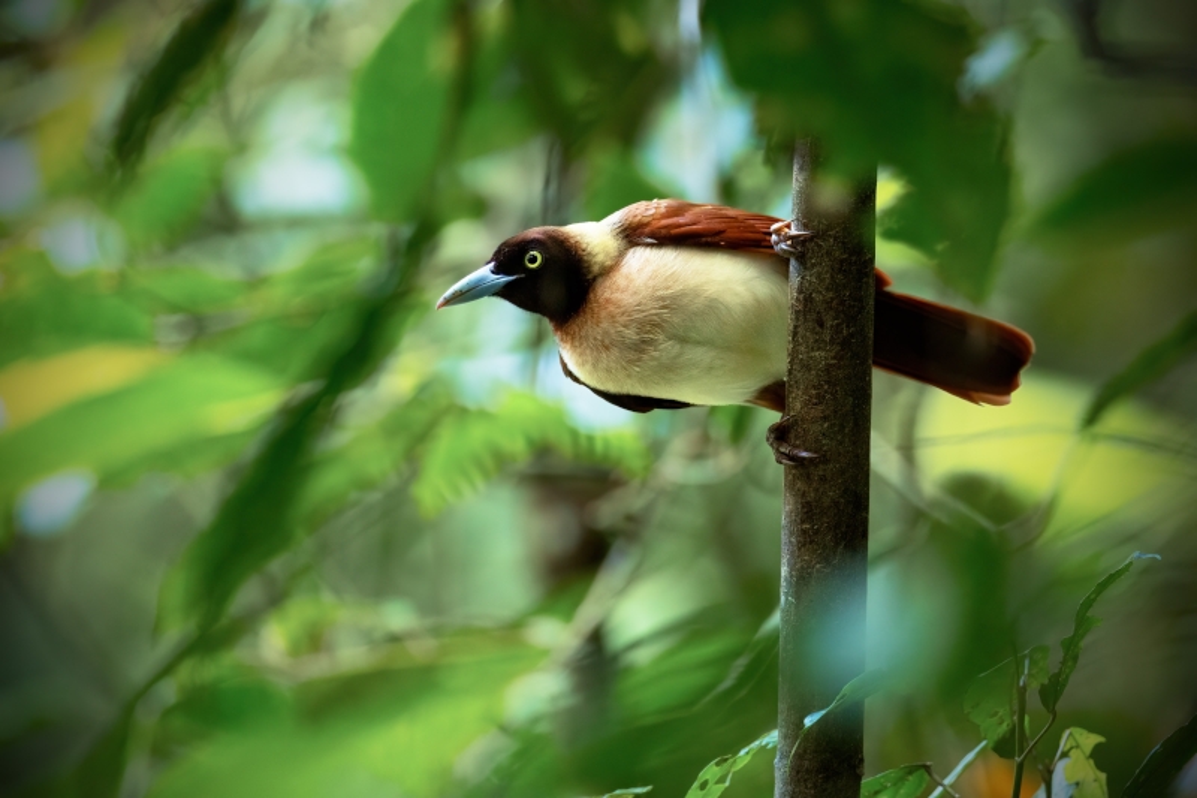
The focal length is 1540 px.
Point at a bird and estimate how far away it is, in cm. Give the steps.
Pixel: (715, 312)
Opposite edges: (460, 280), (1025, 361)
Span in pixels = √((1025 - 460)² + (361 - 280)²) = 571 px
Real span ≈ 29.0 cm
Distance from the camera = focal length · real span / span in pixels = 1540 · 29.0 / 571 = 78.2 cm
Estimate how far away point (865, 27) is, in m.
0.359
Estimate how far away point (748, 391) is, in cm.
79.3
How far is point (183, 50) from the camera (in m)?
0.393
